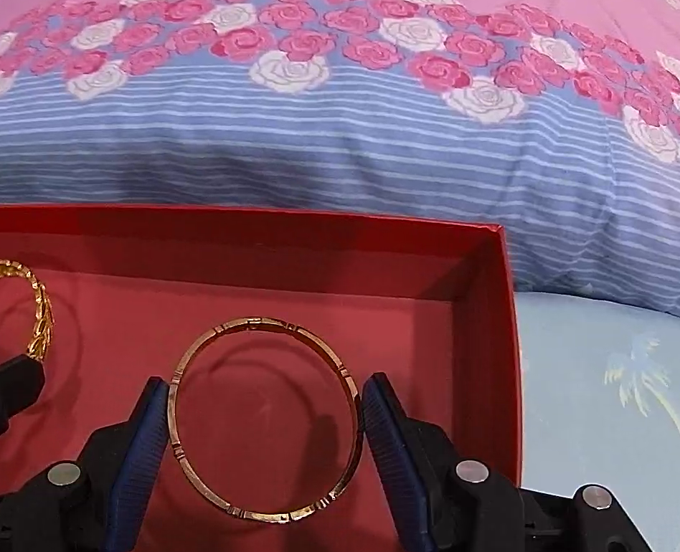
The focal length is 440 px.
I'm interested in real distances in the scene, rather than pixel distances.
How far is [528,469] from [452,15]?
239 mm

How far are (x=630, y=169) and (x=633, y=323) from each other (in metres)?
0.069

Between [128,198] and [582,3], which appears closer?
[128,198]

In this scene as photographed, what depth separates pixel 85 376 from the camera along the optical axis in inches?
6.01

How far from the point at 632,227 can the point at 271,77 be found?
18.0 cm

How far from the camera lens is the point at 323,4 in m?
0.231

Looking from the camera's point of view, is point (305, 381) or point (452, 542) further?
point (305, 381)

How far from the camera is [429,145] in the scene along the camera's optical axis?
0.570 feet

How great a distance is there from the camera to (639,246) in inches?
6.74

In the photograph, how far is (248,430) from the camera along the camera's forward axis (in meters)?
0.146

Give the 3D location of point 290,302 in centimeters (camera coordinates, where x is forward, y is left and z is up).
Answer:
(16.9, 1.9, -1.0)

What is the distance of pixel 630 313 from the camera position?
0.567 ft

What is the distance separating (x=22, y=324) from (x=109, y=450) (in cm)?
12.9

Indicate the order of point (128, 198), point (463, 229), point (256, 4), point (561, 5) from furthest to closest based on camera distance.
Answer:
point (561, 5), point (256, 4), point (128, 198), point (463, 229)

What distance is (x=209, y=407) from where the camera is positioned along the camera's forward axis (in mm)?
149

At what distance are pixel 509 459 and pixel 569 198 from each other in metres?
0.116

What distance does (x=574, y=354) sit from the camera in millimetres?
161

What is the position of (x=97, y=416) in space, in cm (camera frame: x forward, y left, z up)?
(14.5, 9.0, -5.4)

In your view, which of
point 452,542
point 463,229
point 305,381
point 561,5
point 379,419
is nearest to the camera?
point 452,542

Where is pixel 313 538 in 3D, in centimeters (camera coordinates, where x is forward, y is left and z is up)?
(12.8, 0.6, -8.6)

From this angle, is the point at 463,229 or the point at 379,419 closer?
the point at 379,419

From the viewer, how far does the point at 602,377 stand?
0.511ft
